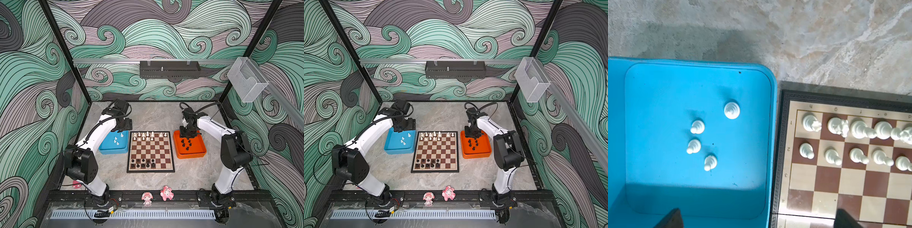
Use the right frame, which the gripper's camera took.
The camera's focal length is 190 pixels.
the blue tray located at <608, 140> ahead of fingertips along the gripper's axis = 5 in
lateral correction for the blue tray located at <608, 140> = left
